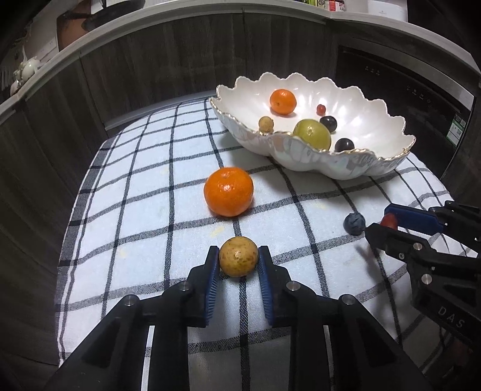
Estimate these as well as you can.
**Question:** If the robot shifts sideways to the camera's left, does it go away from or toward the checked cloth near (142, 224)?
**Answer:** Toward

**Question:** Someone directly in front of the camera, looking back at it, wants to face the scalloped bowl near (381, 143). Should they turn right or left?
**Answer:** Left

